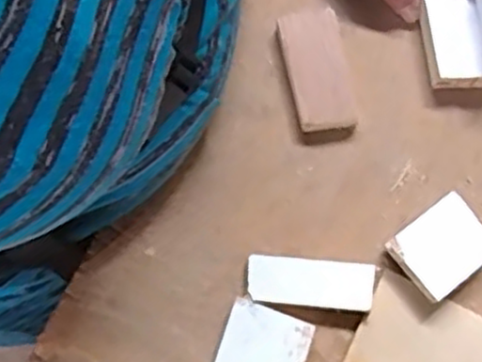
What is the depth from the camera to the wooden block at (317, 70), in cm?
46.8
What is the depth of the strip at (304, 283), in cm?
42.9
